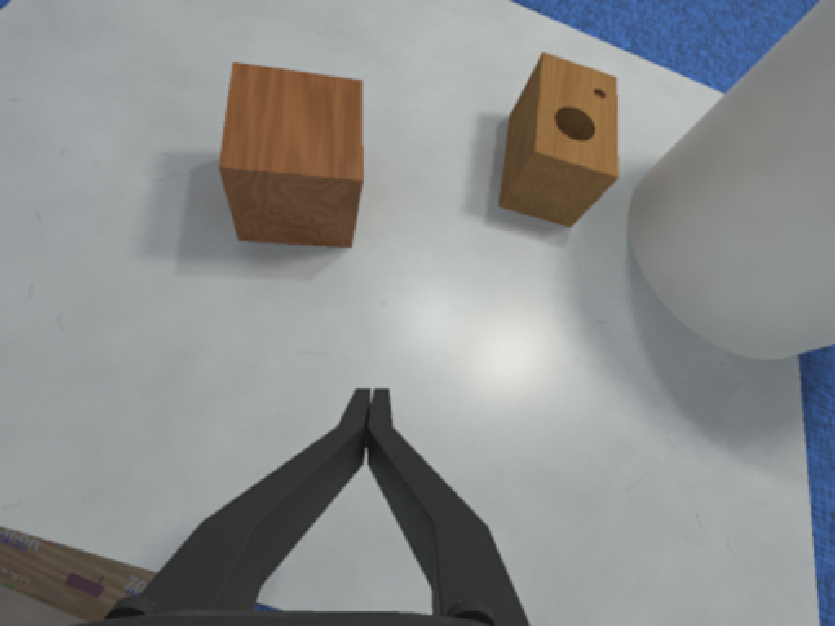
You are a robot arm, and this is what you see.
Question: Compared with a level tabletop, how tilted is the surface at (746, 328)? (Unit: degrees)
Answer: 89

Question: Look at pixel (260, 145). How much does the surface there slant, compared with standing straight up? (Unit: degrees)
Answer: 90

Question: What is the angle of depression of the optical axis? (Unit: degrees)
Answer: 65

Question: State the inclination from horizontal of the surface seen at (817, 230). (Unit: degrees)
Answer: 90

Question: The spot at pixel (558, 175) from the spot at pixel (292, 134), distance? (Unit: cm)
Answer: 14.1

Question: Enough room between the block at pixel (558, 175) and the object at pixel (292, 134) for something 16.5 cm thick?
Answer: no

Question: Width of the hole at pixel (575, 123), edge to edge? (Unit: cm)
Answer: 2.4

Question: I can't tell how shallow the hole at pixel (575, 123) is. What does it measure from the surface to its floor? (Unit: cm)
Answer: 1.6

